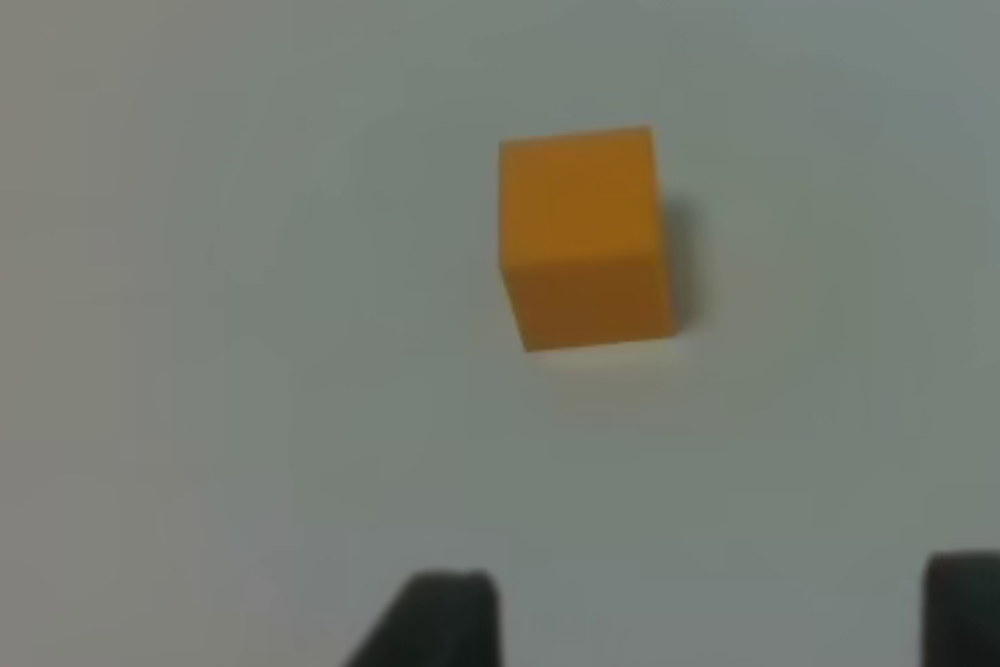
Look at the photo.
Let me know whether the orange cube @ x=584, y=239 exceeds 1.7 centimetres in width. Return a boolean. true
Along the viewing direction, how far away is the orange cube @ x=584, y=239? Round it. around 39 centimetres
